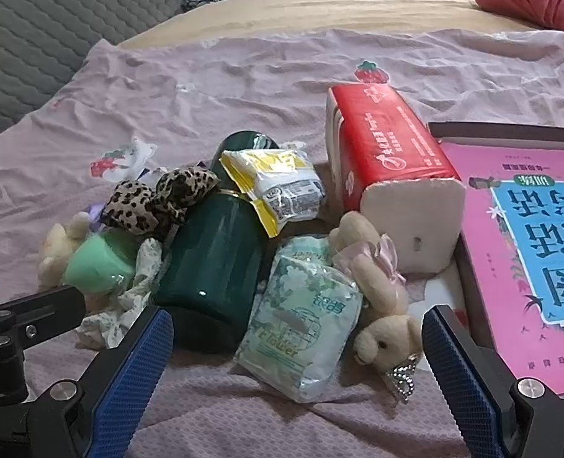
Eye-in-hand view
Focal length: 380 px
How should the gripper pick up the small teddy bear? Gently, around its soft body.
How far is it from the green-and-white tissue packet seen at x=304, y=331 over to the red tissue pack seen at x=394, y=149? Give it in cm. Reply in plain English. It comes to 14.0cm.
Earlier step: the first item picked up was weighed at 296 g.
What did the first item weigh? 296 g
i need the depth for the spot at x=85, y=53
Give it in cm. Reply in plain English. Around 82.2cm.
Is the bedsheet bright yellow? No, it's pale pinkish-purple.
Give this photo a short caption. Gripper over assorted items on a bed
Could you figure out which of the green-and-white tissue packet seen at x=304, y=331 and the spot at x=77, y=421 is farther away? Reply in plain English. Probably the green-and-white tissue packet seen at x=304, y=331.
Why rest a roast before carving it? Resting lets the juices settle back into the meat, so less runs out when it is cut.
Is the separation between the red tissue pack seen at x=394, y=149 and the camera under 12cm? No
